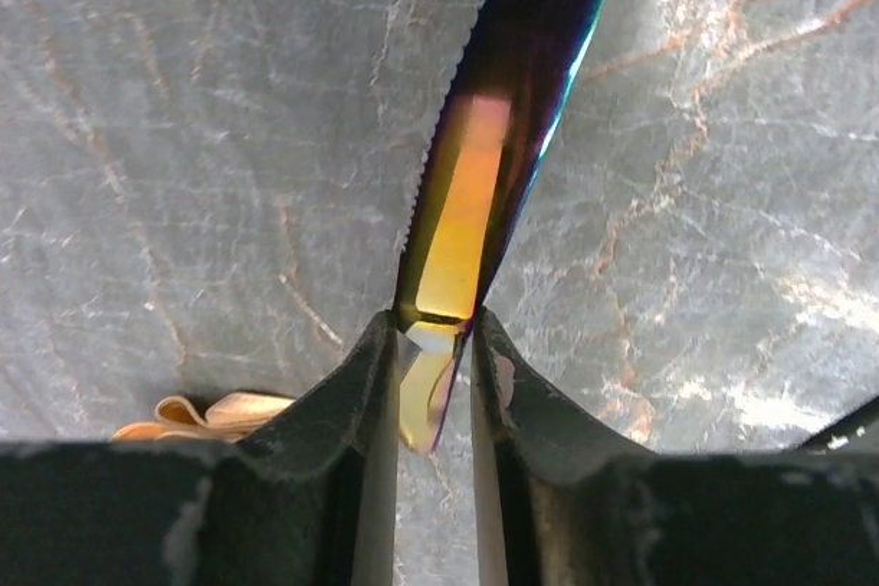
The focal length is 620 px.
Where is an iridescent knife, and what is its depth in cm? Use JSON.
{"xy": [530, 39], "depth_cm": 10.9}
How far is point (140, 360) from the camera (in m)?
0.232
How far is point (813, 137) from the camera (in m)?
0.125
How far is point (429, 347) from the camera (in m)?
0.145
